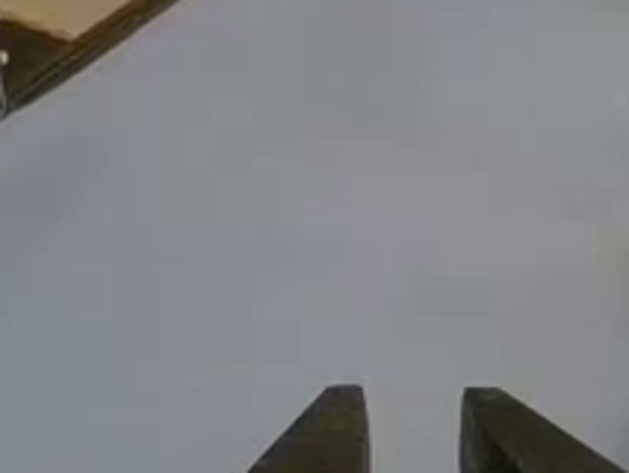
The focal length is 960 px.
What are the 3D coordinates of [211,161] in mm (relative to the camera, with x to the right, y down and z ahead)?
(-44, -32, 416)

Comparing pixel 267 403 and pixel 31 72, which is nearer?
pixel 267 403

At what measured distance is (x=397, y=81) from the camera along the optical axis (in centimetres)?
47.5

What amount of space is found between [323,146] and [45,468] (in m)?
0.194

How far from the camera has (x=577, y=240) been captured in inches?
16.02

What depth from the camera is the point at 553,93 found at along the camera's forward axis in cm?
48.4

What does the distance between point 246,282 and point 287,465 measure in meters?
0.286

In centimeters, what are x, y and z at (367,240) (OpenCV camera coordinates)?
(2.2, 0.2, 39.2)

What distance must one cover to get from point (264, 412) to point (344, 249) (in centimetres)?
8.7

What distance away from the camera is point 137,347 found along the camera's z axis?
33.9cm

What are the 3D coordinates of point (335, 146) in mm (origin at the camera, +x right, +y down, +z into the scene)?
(10, -40, 433)

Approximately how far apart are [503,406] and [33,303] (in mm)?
277

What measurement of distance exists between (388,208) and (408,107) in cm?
7.5

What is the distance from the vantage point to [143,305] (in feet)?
1.160

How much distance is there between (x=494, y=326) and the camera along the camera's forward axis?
366 millimetres

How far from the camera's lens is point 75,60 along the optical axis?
0.449 meters

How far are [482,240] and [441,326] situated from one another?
0.054 metres

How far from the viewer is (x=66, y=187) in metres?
0.393

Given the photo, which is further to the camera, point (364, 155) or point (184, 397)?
point (364, 155)

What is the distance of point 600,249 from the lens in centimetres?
40.4

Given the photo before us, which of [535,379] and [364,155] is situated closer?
[535,379]
